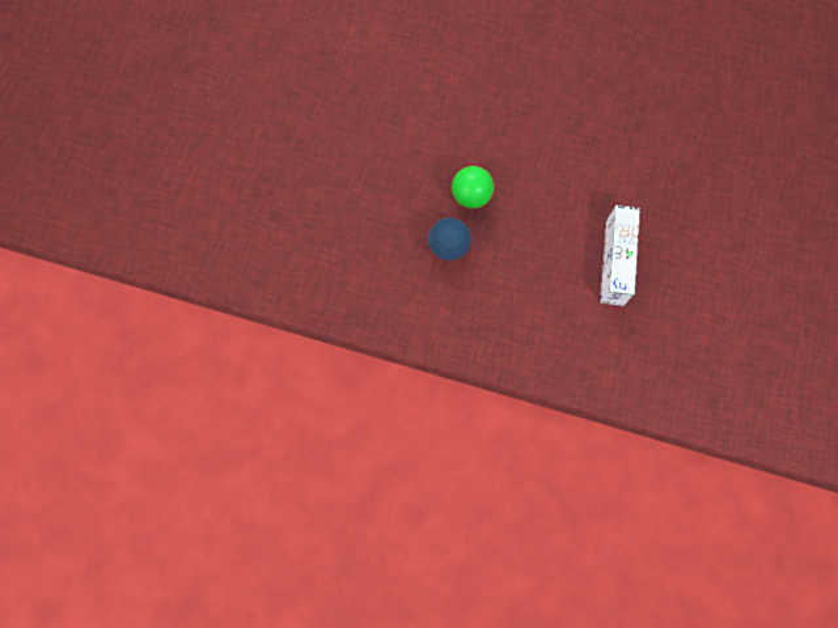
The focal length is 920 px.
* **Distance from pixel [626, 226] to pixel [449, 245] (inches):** 7.0
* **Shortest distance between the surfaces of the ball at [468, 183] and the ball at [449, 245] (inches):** 0.7
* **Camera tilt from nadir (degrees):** 14
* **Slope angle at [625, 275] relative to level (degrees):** 0
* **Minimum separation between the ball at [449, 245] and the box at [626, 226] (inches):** 5.5
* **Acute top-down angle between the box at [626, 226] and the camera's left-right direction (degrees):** 83
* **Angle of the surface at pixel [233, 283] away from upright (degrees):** 90
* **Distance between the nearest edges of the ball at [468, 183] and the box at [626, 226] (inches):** 4.8
